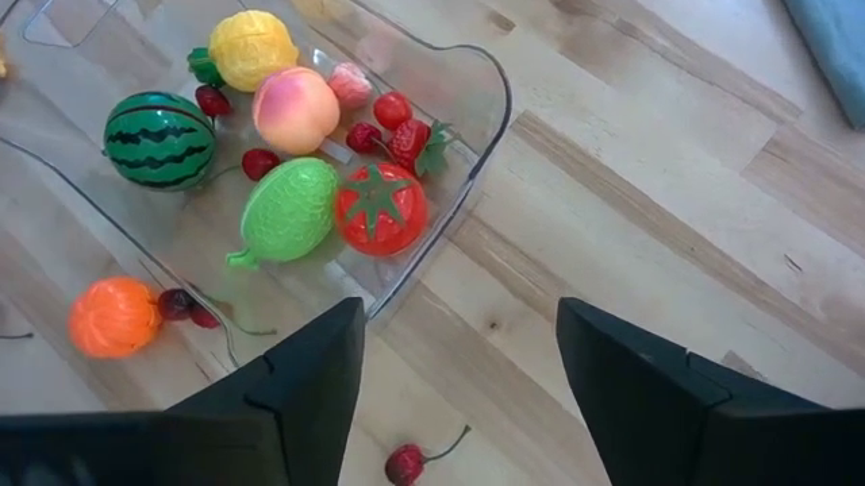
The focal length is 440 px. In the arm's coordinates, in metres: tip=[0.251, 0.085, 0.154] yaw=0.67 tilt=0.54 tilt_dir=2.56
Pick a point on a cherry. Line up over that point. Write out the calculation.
Cherry: at (406, 462)
Going straight down, the gripper lands at: (498, 311)
Gap right in the image ≈ -0.054 m
Gap up in the image ≈ -0.086 m
Image right, in the arm's axes = (cos(yaw), sin(yaw)) = (cos(0.67), sin(0.67)) = (0.784, 0.621)
Image up, in the arm's axes = (-sin(yaw), cos(yaw)) = (-0.621, 0.784)
Move = gap right × image right + gap up × image up = -0.054 × (0.784, 0.621) + (-0.086) × (-0.621, 0.784) = (0.011, -0.101) m
Goal = tip + move = (0.251, 0.085) + (0.011, -0.101) = (0.262, -0.016) m
Length of the move = √(0.011² + (-0.101)²) = 0.102 m
Already lined up (within 0.02 m)? 0.102 ≥ 0.02, so no
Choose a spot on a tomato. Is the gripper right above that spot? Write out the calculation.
Tomato: at (381, 208)
Going straight down, the gripper lands at: (498, 311)
Gap right in the image ≈ -0.060 m
Gap up in the image ≈ 0.055 m
Image right, in the arm's axes = (cos(yaw), sin(yaw)) = (cos(0.67), sin(0.67)) = (0.784, 0.621)
Image up, in the arm's axes = (-sin(yaw), cos(yaw)) = (-0.621, 0.784)
Move = gap right × image right + gap up × image up = -0.060 × (0.784, 0.621) + 0.055 × (-0.621, 0.784) = (-0.081, 0.006) m
Goal = tip + move = (0.251, 0.085) + (-0.081, 0.006) = (0.170, 0.091) m
Length of the move = √((-0.081)² + 0.006²) = 0.081 m
Lined up (within 0.02 m)? 0.081 ≥ 0.02, so no
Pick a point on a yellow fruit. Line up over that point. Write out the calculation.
Yellow fruit: at (250, 47)
Going straight down, the gripper lands at: (498, 311)
Gap right in the image ≈ -0.150 m
Gap up in the image ≈ 0.163 m
Image right, in the arm's axes = (cos(yaw), sin(yaw)) = (cos(0.67), sin(0.67)) = (0.784, 0.621)
Image up, in the arm's axes = (-sin(yaw), cos(yaw)) = (-0.621, 0.784)
Move = gap right × image right + gap up × image up = -0.150 × (0.784, 0.621) + 0.163 × (-0.621, 0.784) = (-0.219, 0.035) m
Goal = tip + move = (0.251, 0.085) + (-0.219, 0.035) = (0.032, 0.120) m
Length of the move = √((-0.219)² + 0.035²) = 0.222 m
Already lined up (within 0.02 m)? 0.222 ≥ 0.02, so no
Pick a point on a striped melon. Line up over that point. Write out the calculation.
Striped melon: at (160, 138)
Going straight down, the gripper lands at: (498, 311)
Gap right in the image ≈ -0.198 m
Gap up in the image ≈ 0.102 m
Image right, in the arm's axes = (cos(yaw), sin(yaw)) = (cos(0.67), sin(0.67)) = (0.784, 0.621)
Image up, in the arm's axes = (-sin(yaw), cos(yaw)) = (-0.621, 0.784)
Move = gap right × image right + gap up × image up = -0.198 × (0.784, 0.621) + 0.102 × (-0.621, 0.784) = (-0.219, -0.043) m
Goal = tip + move = (0.251, 0.085) + (-0.219, -0.043) = (0.032, 0.042) m
Length of the move = √((-0.219)² + (-0.043)²) = 0.223 m
Already lined up (within 0.02 m)? 0.223 ≥ 0.02, so no
